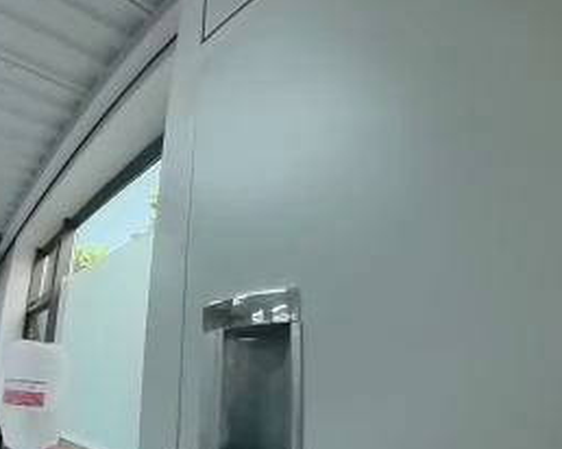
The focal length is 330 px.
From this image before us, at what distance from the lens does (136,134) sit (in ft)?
6.03

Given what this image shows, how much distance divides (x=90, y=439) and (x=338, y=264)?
214.8cm

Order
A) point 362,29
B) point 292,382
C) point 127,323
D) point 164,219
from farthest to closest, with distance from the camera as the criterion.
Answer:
point 127,323 → point 164,219 → point 362,29 → point 292,382

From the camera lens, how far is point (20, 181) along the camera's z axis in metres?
2.42

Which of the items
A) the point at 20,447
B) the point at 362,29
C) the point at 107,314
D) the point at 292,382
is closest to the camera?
the point at 292,382

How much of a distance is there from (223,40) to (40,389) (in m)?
1.31

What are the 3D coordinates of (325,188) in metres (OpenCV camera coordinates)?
(0.016, -0.013, 0.125)

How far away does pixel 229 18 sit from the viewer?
19.6 centimetres

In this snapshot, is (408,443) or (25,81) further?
(25,81)

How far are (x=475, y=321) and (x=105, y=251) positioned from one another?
236.1 cm

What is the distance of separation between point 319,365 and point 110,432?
6.178 ft

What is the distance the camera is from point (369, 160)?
0.12 metres

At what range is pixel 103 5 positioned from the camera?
4.597 feet

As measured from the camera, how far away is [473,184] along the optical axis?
0.08m

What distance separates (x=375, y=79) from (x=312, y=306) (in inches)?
3.57

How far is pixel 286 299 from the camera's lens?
114 millimetres

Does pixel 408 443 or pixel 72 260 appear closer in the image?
pixel 408 443

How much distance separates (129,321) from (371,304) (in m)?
1.77

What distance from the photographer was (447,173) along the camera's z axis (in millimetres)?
86

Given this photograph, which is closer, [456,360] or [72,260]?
[456,360]

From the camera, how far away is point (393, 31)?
0.13 metres

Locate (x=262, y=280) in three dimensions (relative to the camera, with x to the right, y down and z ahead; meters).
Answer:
(-0.007, 0.020, 0.120)

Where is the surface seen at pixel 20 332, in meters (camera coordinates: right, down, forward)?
(-2.583, 0.998, 2.504)
